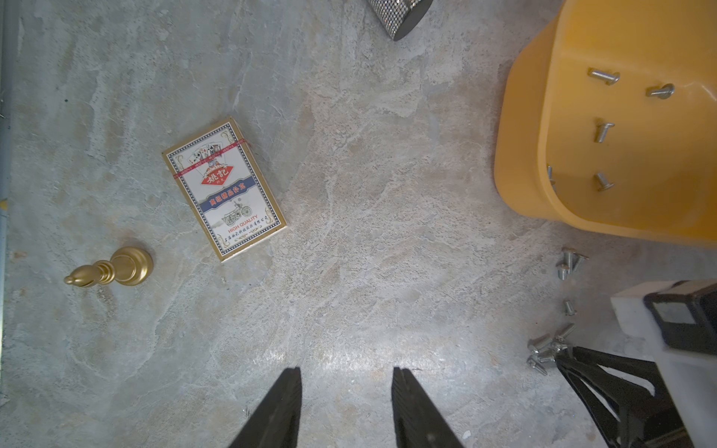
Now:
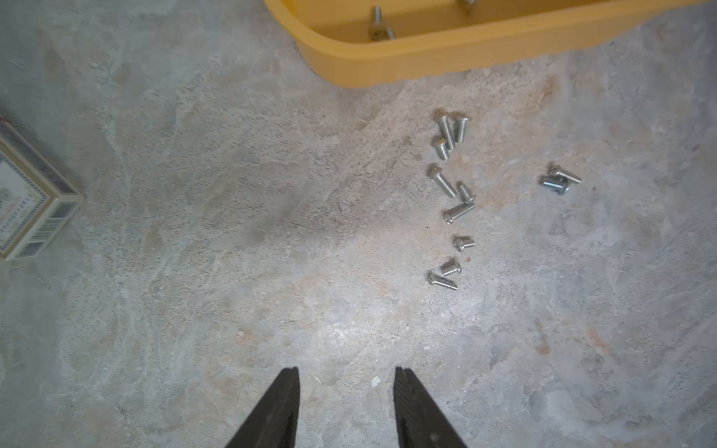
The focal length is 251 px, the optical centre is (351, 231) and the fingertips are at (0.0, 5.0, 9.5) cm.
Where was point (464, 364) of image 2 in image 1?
[534, 435]
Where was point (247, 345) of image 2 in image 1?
[376, 380]
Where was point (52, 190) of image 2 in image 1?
[284, 218]
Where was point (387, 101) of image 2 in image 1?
[534, 226]
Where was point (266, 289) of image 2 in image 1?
[407, 338]
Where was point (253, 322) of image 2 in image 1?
[388, 362]
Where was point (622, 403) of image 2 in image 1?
out of view
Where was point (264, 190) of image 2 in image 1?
[430, 262]
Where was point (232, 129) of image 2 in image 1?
[422, 211]
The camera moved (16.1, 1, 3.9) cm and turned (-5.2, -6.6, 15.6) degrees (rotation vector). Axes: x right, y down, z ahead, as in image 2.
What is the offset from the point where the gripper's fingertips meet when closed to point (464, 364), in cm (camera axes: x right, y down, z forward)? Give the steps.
Same point in image 1: (534, 435)
Lens distortion: small
With the camera's turn undone = (534, 435) rotated by (5.2, 6.6, -15.6) degrees = (618, 358)
Disparity in x = 618 − 464 = 154 px
Pixels from centre = 618 − 351 = 267 px
Depth = (focal length × move right − pixels from centre × move ahead) ÷ disparity = (251 × 16.1 − 267 × 3.9) ÷ 154 = (4041.1 − 1041.3) ÷ 154 = 2999.8 ÷ 154 = 19.5 cm
Right of the camera ≈ 8.9 cm
Down from the camera ≈ 9.6 cm
Offset = (right, down, depth) − fingertips = (8.9, 9.6, 19.5) − (0.0, 5.0, 9.5) = (8.9, 4.6, 10.0) cm
Is that point where the fingertips would close? no
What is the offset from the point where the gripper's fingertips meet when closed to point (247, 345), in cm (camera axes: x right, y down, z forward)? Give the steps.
Same point in image 1: (376, 380)
Lens distortion: small
With the camera's turn undone = (376, 380) rotated by (5.2, 6.6, -15.6) degrees = (439, 339)
Disparity in x = 439 − 247 = 192 px
Pixels from centre = 439 − 351 = 88 px
Depth = (focal length × move right − pixels from centre × move ahead) ÷ disparity = (251 × 16.1 − 88 × 3.9) ÷ 192 = (4041.1 − 343.2) ÷ 192 = 3697.9 ÷ 192 = 19.3 cm
Right of the camera ≈ -7.9 cm
Down from the camera ≈ 8.2 cm
Offset = (right, down, depth) − fingertips = (-7.9, 8.2, 19.3) − (0.0, 5.0, 9.5) = (-7.9, 3.2, 9.8) cm
Is that point where the fingertips would close? no
